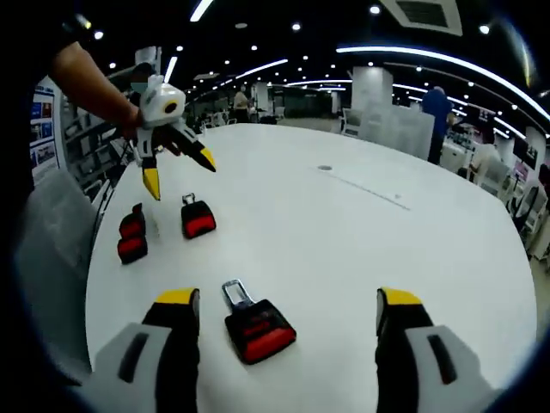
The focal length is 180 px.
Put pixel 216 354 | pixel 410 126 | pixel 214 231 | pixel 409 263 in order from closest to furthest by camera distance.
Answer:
1. pixel 216 354
2. pixel 409 263
3. pixel 214 231
4. pixel 410 126

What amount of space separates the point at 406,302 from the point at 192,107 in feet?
23.534

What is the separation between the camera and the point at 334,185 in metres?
0.401

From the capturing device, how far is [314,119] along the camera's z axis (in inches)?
221.98

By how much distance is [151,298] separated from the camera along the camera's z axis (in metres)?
0.157

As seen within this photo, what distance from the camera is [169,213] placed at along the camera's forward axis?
311 mm

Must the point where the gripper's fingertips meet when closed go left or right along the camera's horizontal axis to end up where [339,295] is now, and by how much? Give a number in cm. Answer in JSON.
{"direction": "right", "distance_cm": 5.9}

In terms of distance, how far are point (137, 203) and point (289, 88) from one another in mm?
6389

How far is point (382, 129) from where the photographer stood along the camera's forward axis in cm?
85.7

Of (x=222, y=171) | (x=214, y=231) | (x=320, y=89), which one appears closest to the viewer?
(x=214, y=231)

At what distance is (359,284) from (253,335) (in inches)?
5.09

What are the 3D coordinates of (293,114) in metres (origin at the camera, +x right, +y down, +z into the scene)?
(0.432, -3.355, 5.637)

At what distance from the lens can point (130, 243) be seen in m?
0.197

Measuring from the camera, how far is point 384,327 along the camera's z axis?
0.070 m

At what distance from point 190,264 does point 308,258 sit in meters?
0.153

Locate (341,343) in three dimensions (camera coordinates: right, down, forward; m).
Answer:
(0.055, 0.119, 0.127)

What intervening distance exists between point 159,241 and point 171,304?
0.706 feet

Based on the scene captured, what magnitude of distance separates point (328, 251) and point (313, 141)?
71.7cm

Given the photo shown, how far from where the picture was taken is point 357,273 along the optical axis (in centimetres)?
19.6

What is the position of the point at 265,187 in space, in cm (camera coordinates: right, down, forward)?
(-3.4, -5.5, 39.3)

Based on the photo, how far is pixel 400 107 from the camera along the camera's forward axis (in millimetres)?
733

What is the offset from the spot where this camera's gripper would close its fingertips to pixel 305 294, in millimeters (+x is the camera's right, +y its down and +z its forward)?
(22, 25, 52)

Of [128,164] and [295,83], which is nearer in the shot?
[128,164]

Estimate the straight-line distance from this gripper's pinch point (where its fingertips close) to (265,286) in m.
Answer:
0.068

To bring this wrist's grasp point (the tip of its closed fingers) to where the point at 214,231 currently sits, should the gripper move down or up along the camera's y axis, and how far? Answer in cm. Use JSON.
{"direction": "up", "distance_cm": 3.2}

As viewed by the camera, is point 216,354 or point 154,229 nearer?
point 216,354

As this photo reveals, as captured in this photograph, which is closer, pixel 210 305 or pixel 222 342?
pixel 222 342
